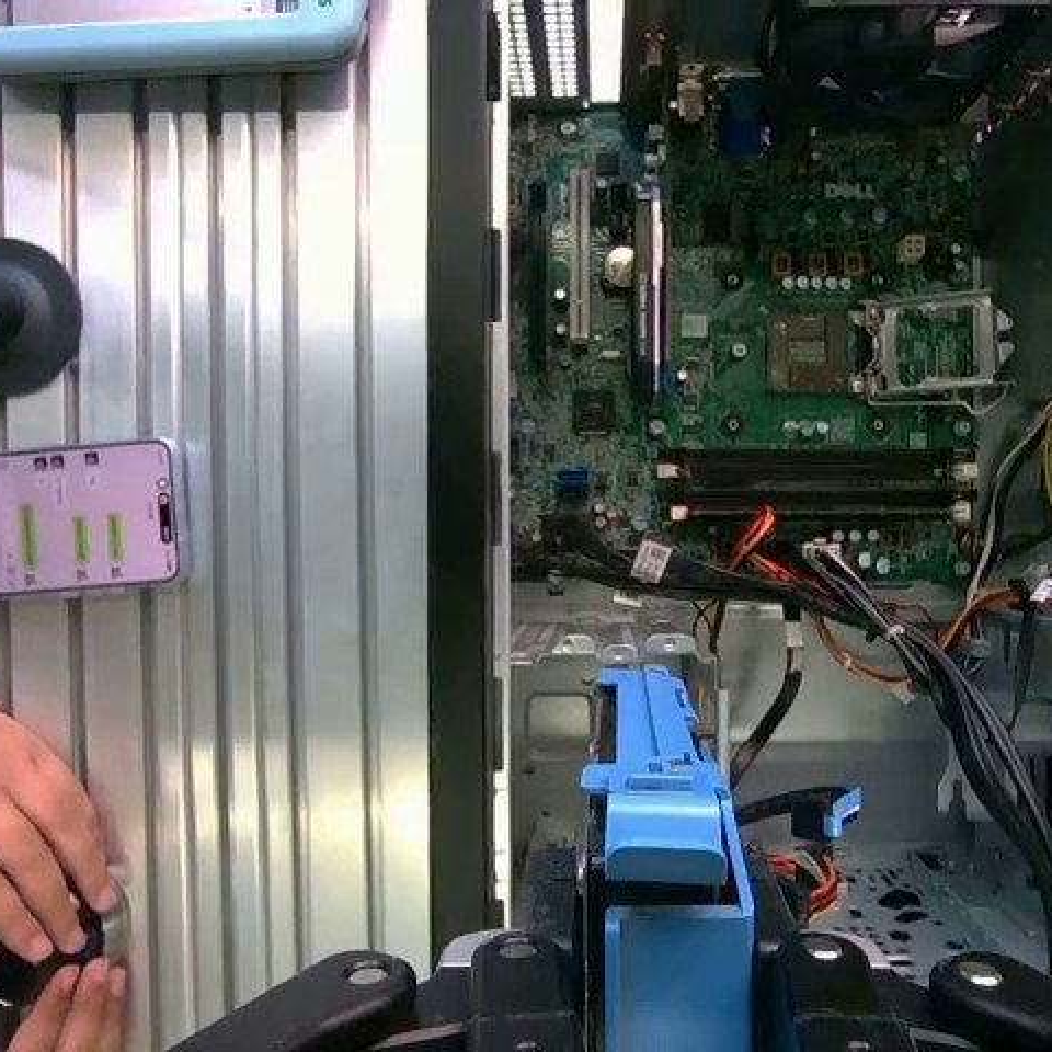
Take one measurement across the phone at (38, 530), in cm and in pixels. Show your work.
Real span ≈ 7.6 cm
Edge pixels: (32, 449), (44, 593)
Apparent span = √((44 - 32)² + (593 - 449)²) = 144 px
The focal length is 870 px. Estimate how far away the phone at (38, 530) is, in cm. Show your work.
Depth = focal length × real span / apparent span = 870 × 7.6 / 144 = 45.9 cm
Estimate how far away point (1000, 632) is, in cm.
41.5
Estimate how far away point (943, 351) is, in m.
0.44
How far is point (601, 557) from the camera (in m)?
0.39
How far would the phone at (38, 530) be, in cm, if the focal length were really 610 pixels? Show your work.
Depth = focal length × real span / apparent span = 610 × 7.6 / 144 = 32.2 cm
